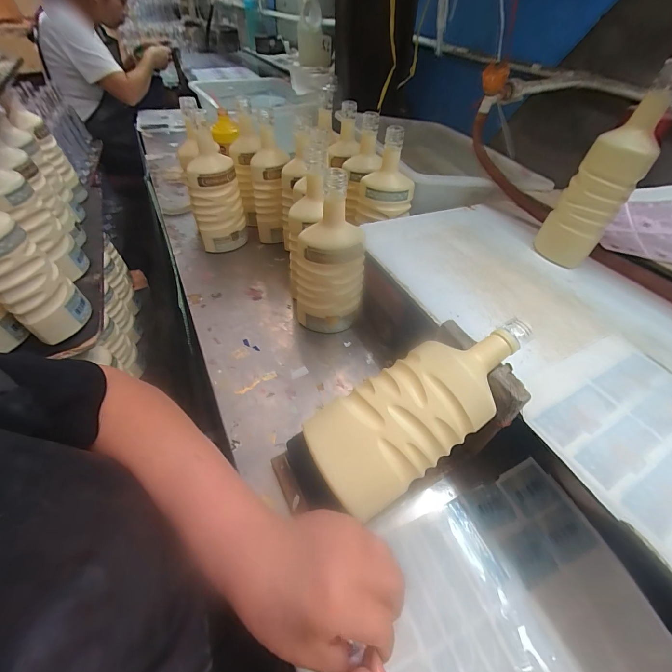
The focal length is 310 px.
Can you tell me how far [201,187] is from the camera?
0.578 m

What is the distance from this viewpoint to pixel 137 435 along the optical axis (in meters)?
0.271

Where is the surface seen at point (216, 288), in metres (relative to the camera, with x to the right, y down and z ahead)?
(-0.235, -0.093, 0.617)

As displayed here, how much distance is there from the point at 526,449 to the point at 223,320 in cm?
49.8

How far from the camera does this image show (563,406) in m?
0.329

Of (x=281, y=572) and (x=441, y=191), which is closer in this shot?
(x=281, y=572)

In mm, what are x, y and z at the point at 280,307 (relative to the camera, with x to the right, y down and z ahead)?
(-104, -53, 594)

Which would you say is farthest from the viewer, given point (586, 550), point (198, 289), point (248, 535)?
point (198, 289)

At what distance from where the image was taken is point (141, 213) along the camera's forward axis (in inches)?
55.90

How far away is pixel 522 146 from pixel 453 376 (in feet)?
2.637

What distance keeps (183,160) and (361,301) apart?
435 millimetres

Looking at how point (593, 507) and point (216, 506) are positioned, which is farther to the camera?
point (593, 507)

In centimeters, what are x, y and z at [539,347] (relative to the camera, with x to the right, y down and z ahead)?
(24.7, 1.4, 38.2)

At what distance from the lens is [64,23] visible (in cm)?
83.7

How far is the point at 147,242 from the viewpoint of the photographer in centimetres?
149.6

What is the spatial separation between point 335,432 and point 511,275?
0.364m

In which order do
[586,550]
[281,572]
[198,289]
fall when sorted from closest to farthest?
[281,572] < [586,550] < [198,289]

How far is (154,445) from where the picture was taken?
0.272m

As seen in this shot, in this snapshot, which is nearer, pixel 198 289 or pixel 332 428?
pixel 332 428

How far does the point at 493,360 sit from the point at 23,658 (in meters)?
0.378

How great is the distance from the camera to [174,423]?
0.293 meters

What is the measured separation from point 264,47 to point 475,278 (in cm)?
99.6

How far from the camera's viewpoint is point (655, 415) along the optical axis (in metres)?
0.328
